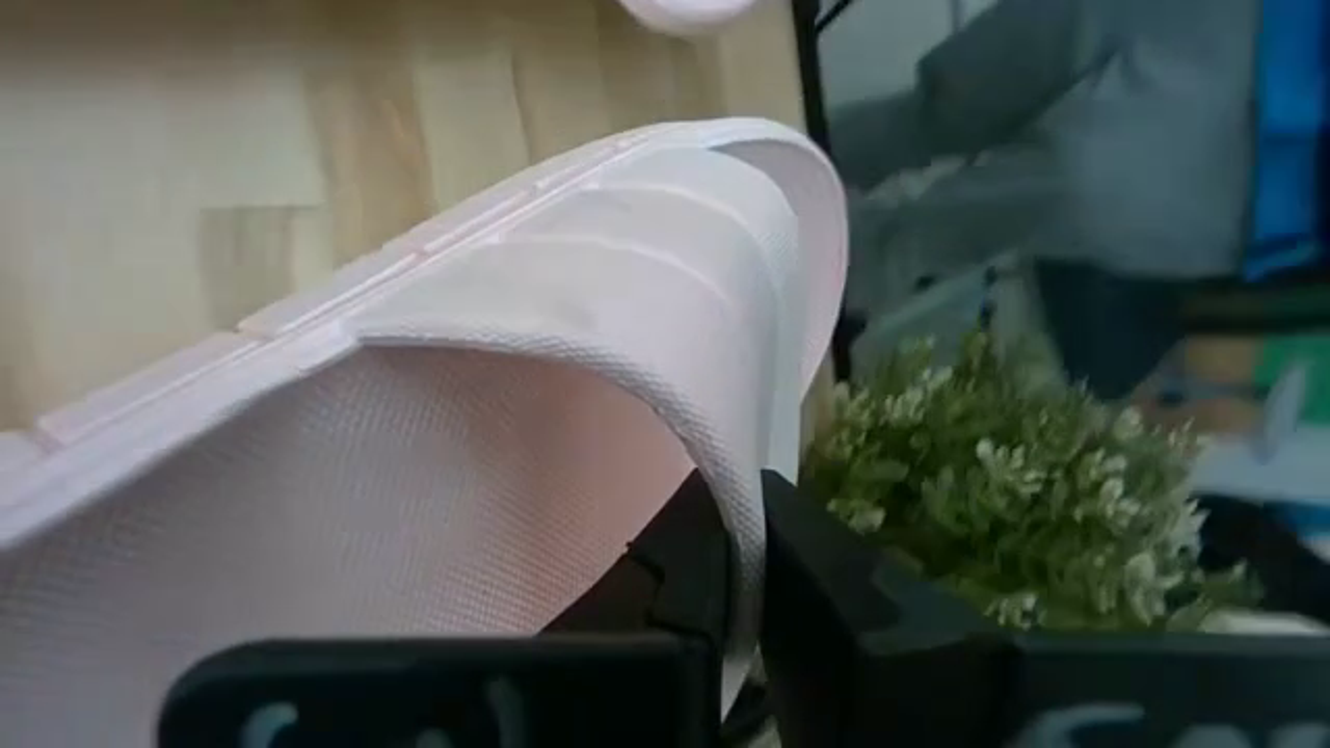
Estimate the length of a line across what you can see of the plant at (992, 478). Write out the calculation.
True size ≈ 15.6 cm
Endpoints: (838, 406), (1252, 601)
Apparent size = √((1252 - 838)² + (601 - 406)²) = 458 px
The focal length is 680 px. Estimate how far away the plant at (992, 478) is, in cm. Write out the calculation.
Depth = focal length · true size / apparent size = 680 · 15.6 / 458 = 23.2 cm
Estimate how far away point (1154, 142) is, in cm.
65.3
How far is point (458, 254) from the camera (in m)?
0.097
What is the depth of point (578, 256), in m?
0.096
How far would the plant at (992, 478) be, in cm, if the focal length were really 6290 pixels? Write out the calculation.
Depth = focal length · true size / apparent size = 6290 · 15.6 / 458 = 214.2 cm
